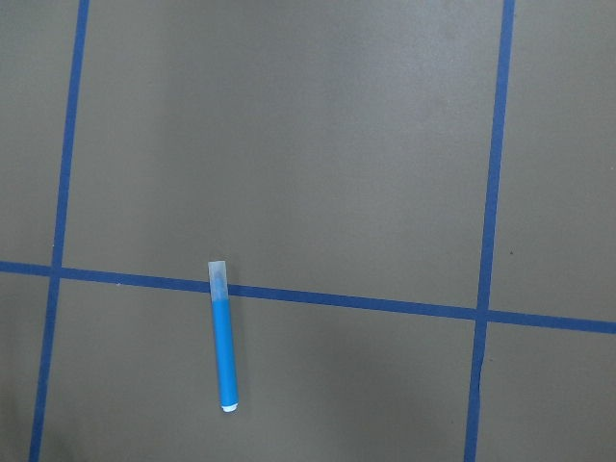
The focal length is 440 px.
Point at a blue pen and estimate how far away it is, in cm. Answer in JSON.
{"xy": [221, 313], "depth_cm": 39.3}
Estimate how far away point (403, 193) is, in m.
0.401
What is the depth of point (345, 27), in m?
0.411
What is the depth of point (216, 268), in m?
0.397
